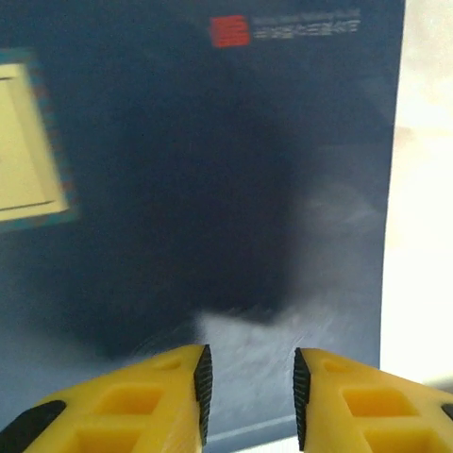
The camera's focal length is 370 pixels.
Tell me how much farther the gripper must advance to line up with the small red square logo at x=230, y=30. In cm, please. approx. 2.9 cm
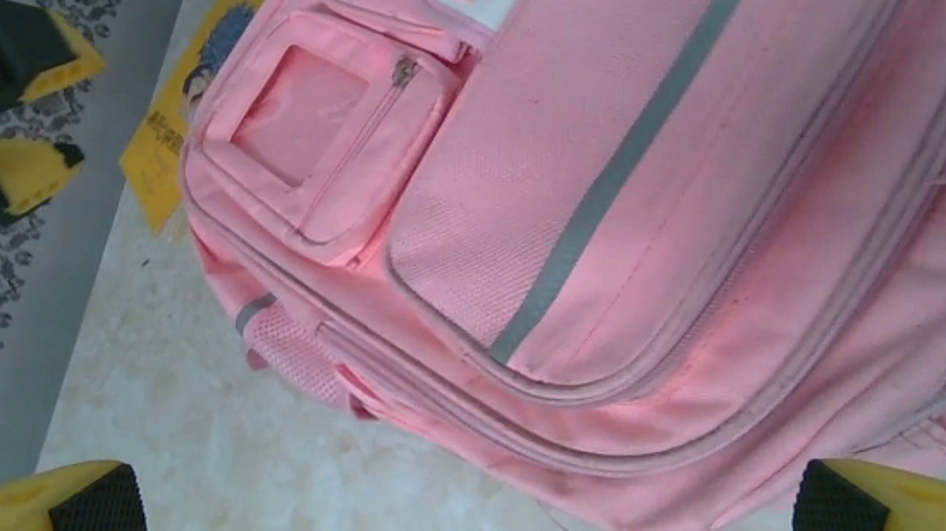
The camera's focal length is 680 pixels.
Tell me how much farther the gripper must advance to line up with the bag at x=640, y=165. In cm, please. approx. 15.5 cm
